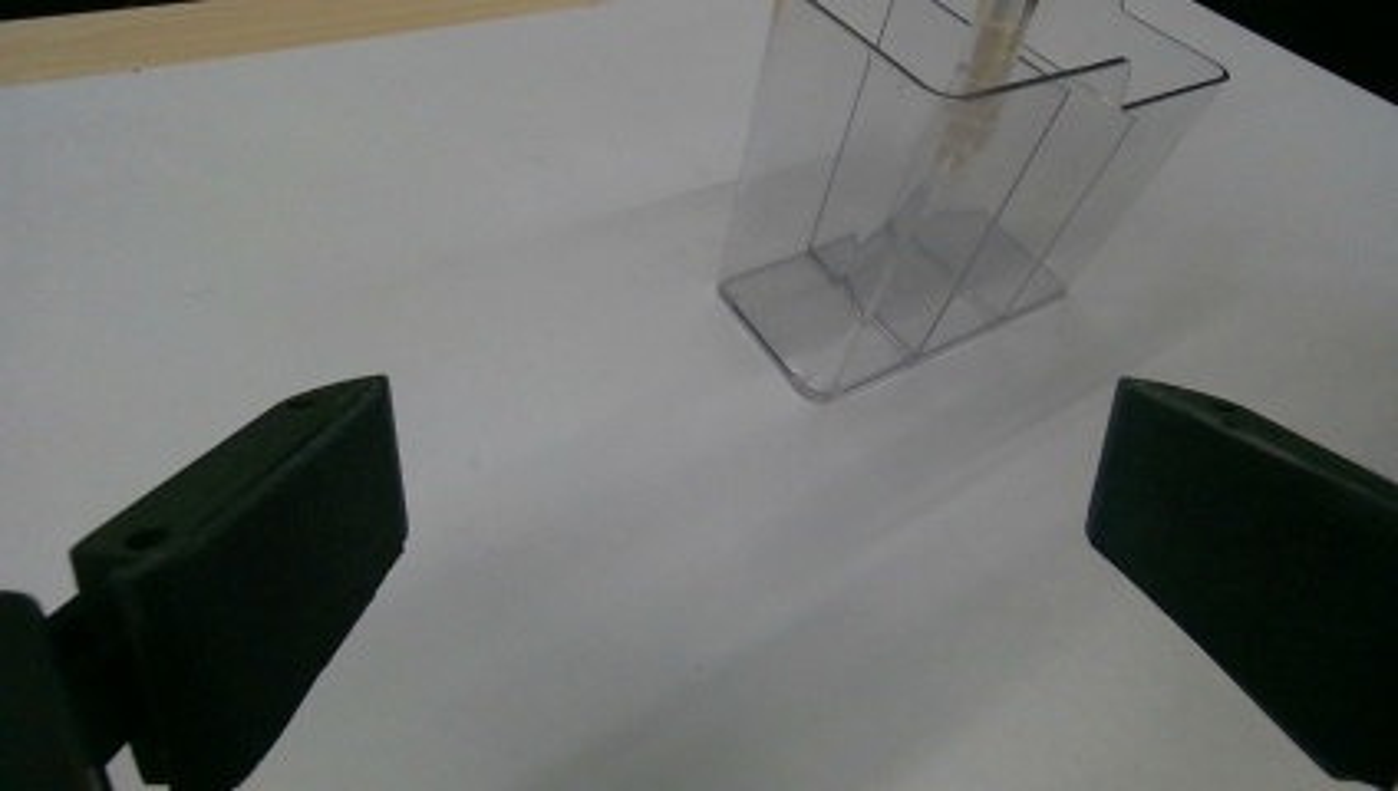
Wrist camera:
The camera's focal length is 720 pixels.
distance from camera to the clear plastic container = 168 mm.
